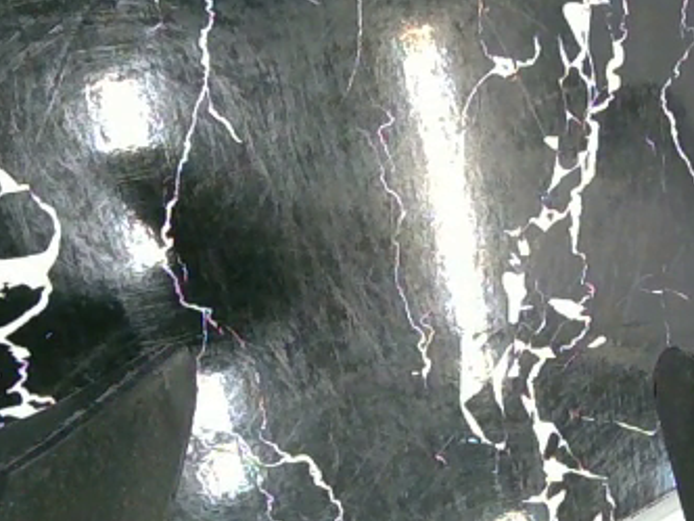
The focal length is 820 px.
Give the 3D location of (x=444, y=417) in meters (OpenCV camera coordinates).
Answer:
(0.026, 0.042, 0.215)

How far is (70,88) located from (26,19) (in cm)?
1.4

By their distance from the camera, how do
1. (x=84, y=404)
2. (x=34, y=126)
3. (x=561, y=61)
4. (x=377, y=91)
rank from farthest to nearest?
(x=561, y=61) > (x=377, y=91) > (x=34, y=126) > (x=84, y=404)

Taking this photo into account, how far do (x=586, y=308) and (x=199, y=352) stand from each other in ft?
0.365

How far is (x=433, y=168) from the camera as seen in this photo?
202mm

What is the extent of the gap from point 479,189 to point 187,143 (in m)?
0.075

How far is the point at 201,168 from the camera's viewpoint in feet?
0.587

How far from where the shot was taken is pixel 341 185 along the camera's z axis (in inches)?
7.59

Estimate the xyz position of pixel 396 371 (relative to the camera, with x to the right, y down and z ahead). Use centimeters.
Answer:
(1.3, 2.8, 20.7)

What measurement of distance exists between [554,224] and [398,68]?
0.064 m

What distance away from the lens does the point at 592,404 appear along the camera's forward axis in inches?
9.34

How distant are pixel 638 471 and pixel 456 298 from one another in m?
0.095

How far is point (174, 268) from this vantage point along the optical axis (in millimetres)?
180

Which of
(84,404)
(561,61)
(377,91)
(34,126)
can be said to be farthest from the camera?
(561,61)

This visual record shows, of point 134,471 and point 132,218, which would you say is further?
point 132,218

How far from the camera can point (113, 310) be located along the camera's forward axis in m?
0.176

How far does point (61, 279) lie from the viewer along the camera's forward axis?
171 millimetres

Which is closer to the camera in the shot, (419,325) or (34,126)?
(34,126)

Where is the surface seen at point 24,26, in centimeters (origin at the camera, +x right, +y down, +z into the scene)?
(-6.0, -4.4, 16.1)

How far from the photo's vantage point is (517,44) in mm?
206

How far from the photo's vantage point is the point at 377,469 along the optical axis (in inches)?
8.25

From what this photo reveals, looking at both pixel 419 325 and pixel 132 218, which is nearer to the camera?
pixel 132 218

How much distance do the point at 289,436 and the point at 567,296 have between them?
87 millimetres
